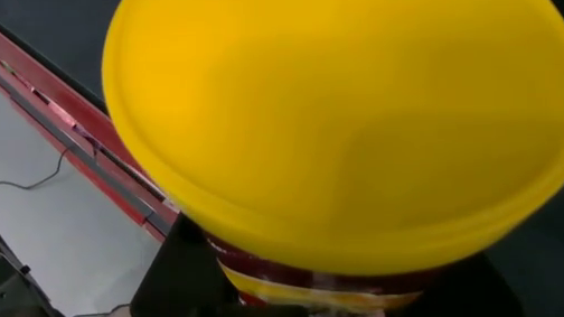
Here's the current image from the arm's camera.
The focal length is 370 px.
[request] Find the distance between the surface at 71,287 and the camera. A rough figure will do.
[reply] 122 cm, roughly.
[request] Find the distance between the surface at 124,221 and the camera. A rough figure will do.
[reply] 129 cm, roughly.
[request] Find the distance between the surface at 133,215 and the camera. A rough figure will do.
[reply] 126 cm, roughly.
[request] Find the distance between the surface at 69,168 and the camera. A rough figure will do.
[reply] 141 cm, roughly.
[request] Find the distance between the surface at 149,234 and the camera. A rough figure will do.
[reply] 126 cm, roughly.
